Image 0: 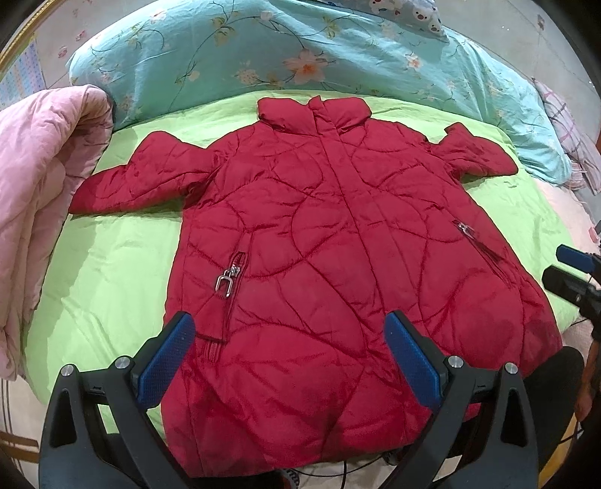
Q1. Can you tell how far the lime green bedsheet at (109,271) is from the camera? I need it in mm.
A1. 295 mm

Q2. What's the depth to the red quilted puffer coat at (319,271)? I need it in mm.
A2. 262 mm

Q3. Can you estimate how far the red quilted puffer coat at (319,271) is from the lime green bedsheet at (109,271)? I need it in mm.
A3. 333 mm

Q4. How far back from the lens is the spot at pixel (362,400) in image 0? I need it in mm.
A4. 171 mm

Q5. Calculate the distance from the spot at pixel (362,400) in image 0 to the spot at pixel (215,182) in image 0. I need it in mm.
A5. 342 mm

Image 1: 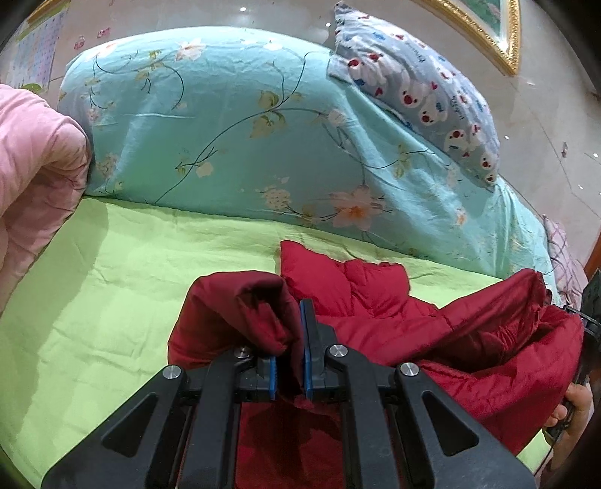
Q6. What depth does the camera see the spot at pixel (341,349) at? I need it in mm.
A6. 77 mm

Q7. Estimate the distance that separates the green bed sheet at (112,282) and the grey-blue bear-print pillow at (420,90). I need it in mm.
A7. 662 mm

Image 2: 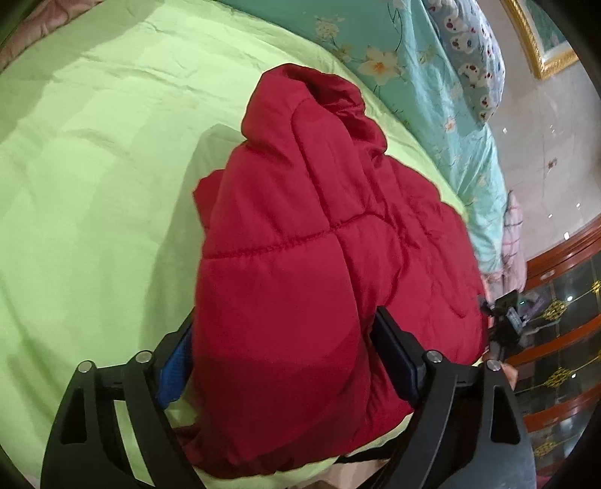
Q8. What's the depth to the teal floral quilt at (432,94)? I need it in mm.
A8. 442 mm

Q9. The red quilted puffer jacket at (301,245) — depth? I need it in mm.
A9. 107 mm

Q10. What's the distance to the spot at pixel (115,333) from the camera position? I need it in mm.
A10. 107 mm

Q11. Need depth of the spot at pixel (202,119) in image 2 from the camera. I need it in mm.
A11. 193 mm

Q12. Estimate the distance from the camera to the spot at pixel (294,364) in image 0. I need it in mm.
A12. 196 mm

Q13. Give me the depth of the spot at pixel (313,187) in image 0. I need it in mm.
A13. 348 mm

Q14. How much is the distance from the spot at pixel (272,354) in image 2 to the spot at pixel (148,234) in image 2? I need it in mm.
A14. 117 mm

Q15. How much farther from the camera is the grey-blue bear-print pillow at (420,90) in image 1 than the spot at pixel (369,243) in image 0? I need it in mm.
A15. 62 mm

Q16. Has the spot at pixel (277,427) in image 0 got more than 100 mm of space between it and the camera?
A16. yes

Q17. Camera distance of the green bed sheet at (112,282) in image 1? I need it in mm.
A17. 294 mm

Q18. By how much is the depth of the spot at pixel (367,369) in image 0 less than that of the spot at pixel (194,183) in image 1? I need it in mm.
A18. 202 mm

